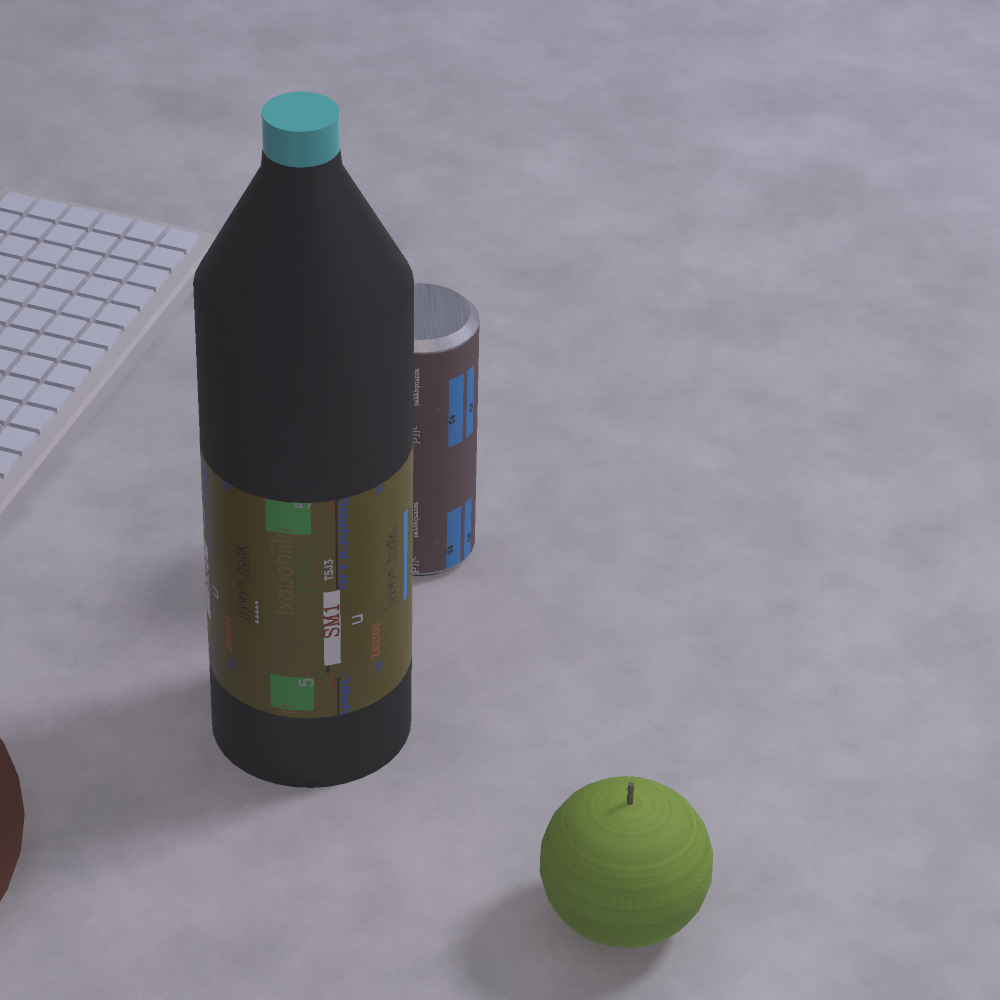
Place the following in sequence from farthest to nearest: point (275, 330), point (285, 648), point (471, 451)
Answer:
point (471, 451) → point (285, 648) → point (275, 330)

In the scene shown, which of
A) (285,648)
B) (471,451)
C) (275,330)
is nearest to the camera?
(275,330)

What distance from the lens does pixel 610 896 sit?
1310 mm

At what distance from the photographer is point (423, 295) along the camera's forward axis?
4.871 feet

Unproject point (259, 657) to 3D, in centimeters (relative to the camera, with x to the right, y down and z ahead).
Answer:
(-10.1, 6.6, 138.2)

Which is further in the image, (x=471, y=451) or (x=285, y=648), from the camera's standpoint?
(x=471, y=451)

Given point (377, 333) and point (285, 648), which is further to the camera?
point (285, 648)

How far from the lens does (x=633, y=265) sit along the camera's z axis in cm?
175.0

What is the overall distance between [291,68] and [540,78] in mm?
144

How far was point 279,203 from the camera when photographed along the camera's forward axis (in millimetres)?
1272

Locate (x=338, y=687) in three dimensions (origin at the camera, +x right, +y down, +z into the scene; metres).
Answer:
(-0.068, 0.079, 1.390)

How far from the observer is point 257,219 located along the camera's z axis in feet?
4.193

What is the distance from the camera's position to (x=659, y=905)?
131.3cm

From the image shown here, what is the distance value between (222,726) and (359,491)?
6.04 inches

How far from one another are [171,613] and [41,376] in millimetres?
179

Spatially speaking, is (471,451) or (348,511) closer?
(348,511)

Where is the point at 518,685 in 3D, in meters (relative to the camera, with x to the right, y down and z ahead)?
(0.008, 0.083, 1.478)

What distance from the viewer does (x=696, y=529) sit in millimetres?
1571

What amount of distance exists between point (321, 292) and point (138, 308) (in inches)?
16.53

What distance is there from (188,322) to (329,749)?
362 mm

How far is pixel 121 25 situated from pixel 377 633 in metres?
0.673

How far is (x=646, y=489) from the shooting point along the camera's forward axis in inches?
62.80

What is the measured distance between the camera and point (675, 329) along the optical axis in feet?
5.590
